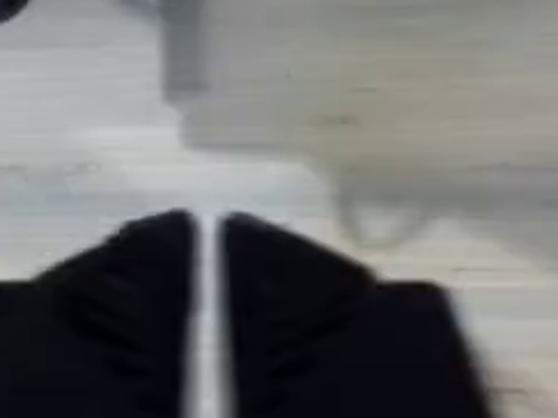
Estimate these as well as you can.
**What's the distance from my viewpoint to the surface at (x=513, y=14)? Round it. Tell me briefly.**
The surface at (x=513, y=14) has a depth from the camera of 26cm.

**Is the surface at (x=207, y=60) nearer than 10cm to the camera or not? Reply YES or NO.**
NO

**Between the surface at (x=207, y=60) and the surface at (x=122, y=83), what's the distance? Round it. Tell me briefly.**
Taking depth into account, the surface at (x=207, y=60) and the surface at (x=122, y=83) are 3cm apart.

